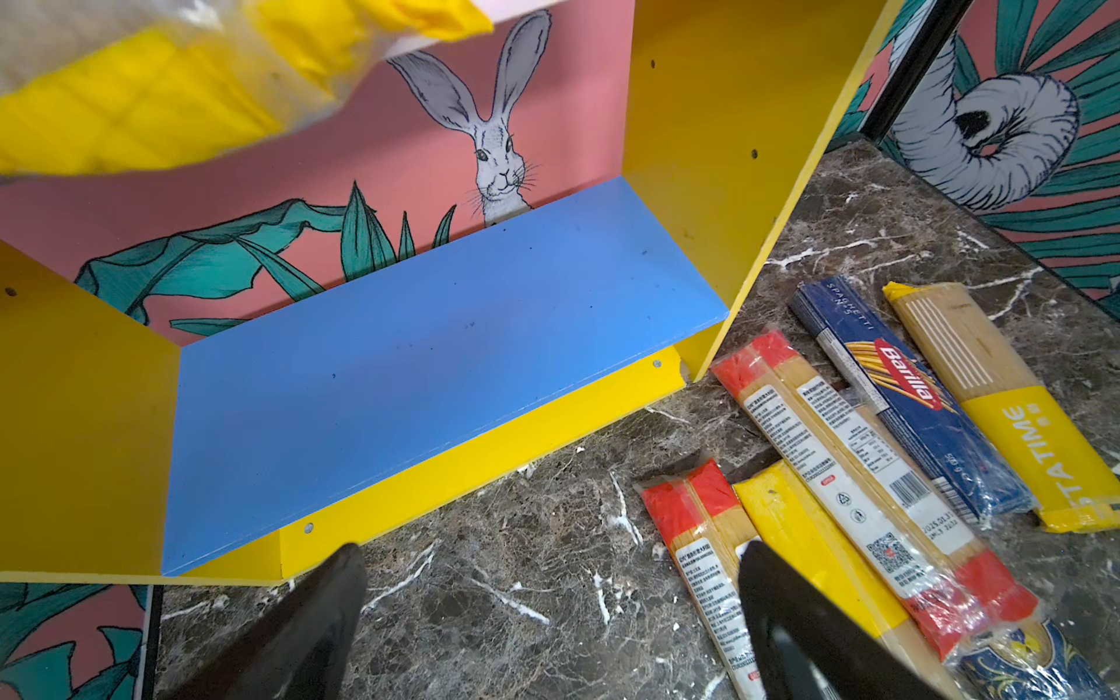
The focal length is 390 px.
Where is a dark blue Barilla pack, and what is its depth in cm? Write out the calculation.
Pixel: (872, 358)
Opposite edges: (884, 422), (936, 379)
Span in pixels = sqrt((936 - 884)^2 + (422 - 379)^2) = 67 px
True span ≈ 7.2 cm
Depth = focal length * true span / span in pixels = 390 * 7.2 / 67 = 41.9 cm
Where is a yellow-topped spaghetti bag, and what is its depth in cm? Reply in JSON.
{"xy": [137, 83], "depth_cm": 6.3}
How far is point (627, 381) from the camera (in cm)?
47.5
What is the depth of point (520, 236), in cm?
42.0
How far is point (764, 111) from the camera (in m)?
0.240
